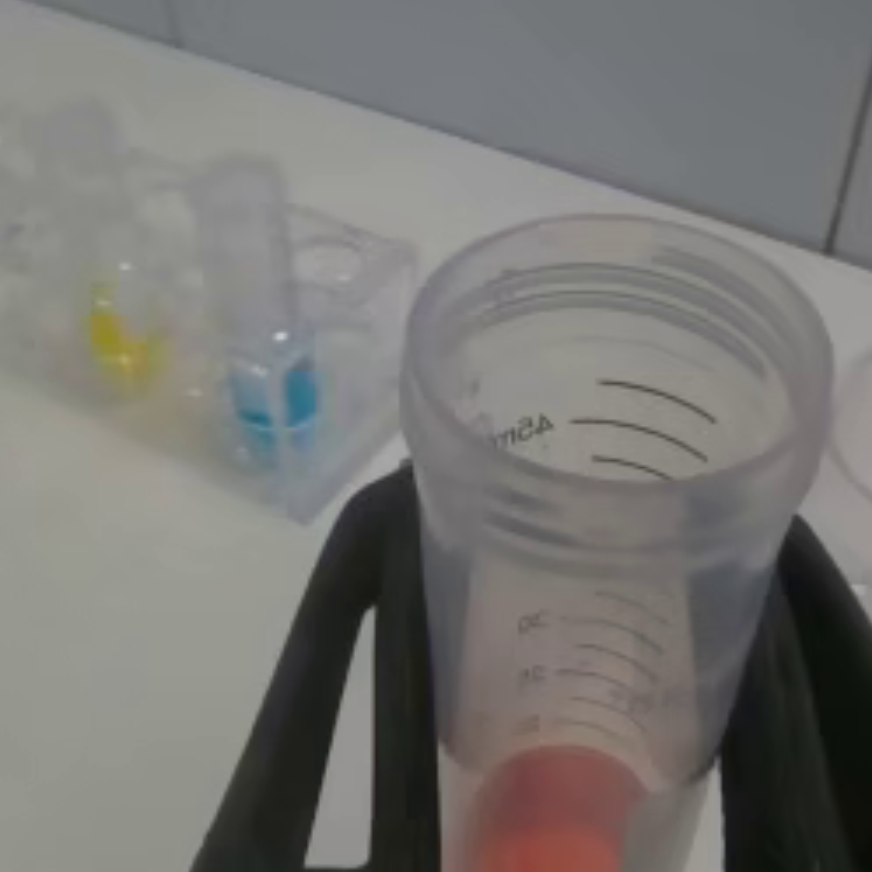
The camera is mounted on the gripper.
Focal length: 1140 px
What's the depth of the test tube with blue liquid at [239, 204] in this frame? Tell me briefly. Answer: Looks like 36 cm.
